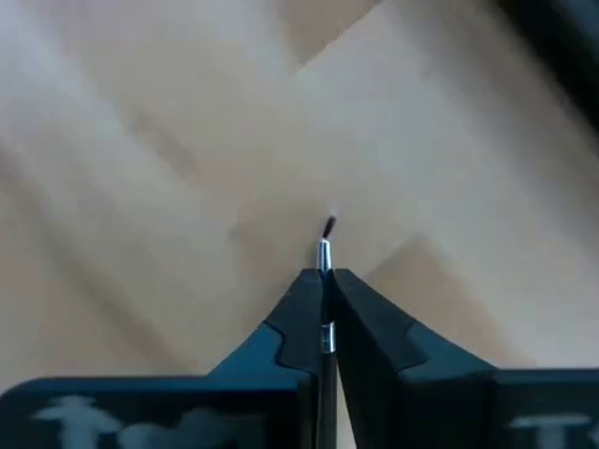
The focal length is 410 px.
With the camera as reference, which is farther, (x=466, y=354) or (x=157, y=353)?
(x=157, y=353)

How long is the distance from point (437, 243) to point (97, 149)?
0.100 m

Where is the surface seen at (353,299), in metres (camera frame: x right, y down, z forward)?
(0.011, 0.016, 0.085)

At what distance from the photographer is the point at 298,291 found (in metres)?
0.089

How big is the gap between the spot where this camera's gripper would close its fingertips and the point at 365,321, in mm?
34

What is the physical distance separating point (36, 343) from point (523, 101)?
15.7 cm

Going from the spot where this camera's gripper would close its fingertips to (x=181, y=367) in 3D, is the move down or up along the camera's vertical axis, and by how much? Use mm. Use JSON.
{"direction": "down", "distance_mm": 24}

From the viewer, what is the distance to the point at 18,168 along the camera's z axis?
0.114 metres

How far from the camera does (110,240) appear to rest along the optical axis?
115mm

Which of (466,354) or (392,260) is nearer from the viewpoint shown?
(466,354)

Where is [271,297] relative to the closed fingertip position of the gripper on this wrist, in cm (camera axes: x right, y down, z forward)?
(-1.7, 0.3, 0.8)

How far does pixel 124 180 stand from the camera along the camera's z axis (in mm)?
114

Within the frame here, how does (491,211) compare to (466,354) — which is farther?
(491,211)

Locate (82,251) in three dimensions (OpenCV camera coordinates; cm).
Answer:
(-6.2, 0.8, 11.6)

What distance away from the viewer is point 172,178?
4.52 inches

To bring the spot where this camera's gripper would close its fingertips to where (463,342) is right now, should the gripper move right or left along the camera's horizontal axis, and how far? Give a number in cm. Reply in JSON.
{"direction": "right", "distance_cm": 3.9}

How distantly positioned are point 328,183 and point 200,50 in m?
0.052

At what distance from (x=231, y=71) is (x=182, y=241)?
5.0cm

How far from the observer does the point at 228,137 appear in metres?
0.114

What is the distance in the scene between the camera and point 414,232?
117 mm

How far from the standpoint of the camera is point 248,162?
115mm

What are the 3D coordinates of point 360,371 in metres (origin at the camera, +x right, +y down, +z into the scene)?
(0.012, 0.028, 0.079)

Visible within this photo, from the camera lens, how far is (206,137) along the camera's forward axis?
0.375 feet

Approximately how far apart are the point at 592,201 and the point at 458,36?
6.1cm

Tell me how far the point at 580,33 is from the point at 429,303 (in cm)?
8.1
